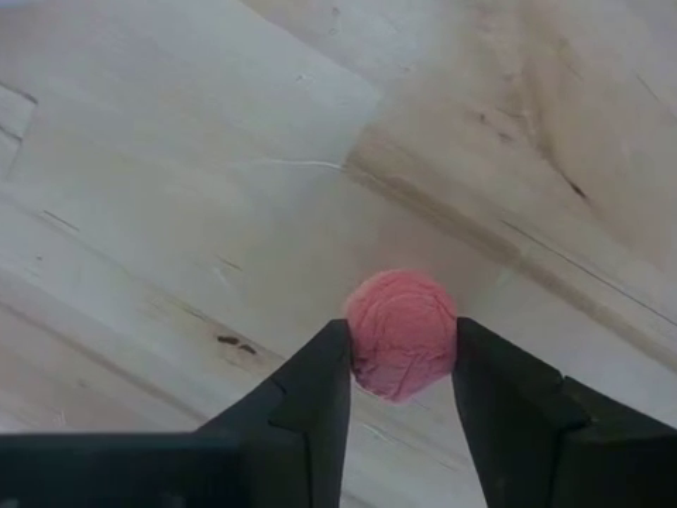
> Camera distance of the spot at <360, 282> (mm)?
approximately 120 millimetres
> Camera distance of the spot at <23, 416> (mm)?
approximately 137 millimetres
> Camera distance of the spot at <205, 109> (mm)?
approximately 114 millimetres
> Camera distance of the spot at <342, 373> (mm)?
approximately 87 millimetres
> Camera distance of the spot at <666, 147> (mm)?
approximately 108 millimetres
